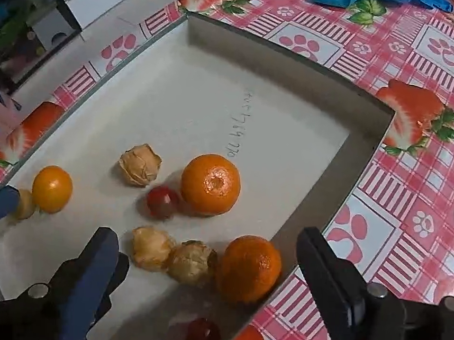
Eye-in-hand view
What's the orange at (x=209, y=186)'s width? Round it. Say it as you would aloud.
four centimetres
I want to know how far the cherry tomato at (x=204, y=338) is from the camera. Round it. Say it as you would aloud.
fourteen centimetres
